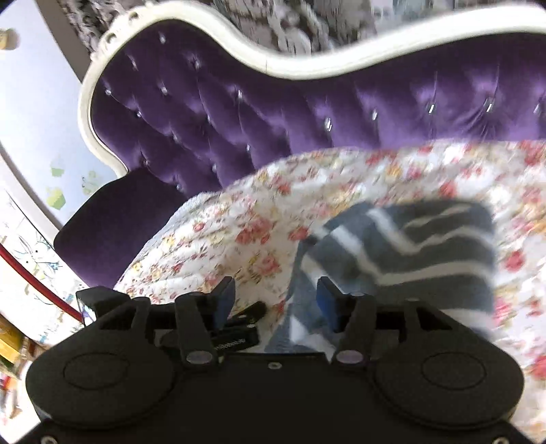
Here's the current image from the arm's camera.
From the lens, the surface at 267,109 is about 445 millimeters away.
From the lens, the surface at 179,39 is about 403 millimeters away.
From the lens, the surface at 188,72 is about 439 millimeters away.
From the lens, the surface at 440,133 is about 294 millimeters away.
From the lens, the surface at 206,345 is about 61 millimeters away.
From the lens, the surface at 114,319 is about 70 millimeters away.
